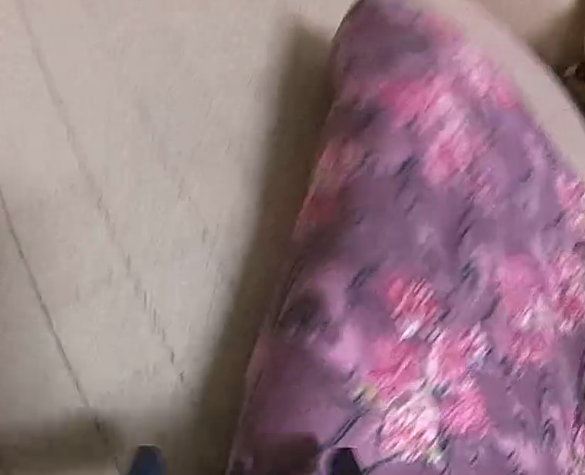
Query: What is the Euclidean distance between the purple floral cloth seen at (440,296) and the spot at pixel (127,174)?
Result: About 0.129 metres, straight-line.
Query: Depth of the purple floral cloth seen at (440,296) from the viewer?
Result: I'd estimate 0.156 metres.
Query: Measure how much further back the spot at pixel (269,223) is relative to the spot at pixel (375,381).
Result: Something like 0.081 metres.
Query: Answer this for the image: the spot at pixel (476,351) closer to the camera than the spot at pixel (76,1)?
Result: Yes
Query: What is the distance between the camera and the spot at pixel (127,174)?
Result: About 0.186 metres from the camera.
